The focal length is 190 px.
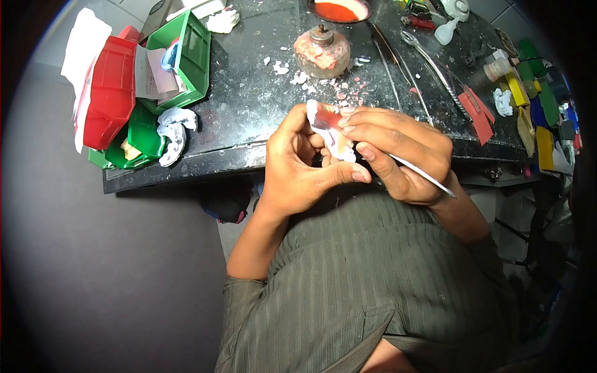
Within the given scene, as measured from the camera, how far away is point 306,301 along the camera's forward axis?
0.202 m

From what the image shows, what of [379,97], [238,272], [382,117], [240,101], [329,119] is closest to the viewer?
[382,117]

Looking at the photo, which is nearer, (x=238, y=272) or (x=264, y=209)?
(x=264, y=209)

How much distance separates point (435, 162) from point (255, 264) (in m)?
0.300

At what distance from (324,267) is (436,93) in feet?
1.071

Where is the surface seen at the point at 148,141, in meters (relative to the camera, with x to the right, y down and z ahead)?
(-0.243, -0.091, 0.239)

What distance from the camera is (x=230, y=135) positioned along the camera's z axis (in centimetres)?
26.3

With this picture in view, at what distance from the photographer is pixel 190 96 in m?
0.231

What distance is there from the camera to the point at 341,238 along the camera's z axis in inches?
9.70

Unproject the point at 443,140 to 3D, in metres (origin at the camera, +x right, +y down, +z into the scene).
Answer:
(0.128, -0.049, 0.124)

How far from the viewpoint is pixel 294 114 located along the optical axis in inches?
7.20

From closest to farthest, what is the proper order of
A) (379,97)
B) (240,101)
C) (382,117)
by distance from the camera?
(382,117)
(379,97)
(240,101)

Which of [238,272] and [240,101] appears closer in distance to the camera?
[240,101]

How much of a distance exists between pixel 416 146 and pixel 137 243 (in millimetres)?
789

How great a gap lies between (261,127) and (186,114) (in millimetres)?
127

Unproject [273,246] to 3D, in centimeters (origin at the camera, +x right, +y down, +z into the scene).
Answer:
(-3.6, 8.2, 30.6)

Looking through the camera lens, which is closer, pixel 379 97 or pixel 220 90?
pixel 379 97

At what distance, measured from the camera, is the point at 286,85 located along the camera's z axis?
0.245m

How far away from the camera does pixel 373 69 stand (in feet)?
0.740

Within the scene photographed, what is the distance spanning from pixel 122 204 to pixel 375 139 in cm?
83.3

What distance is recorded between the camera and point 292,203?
0.206 meters

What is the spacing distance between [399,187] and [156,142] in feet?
1.192

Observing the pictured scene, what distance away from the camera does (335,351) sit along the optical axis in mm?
147
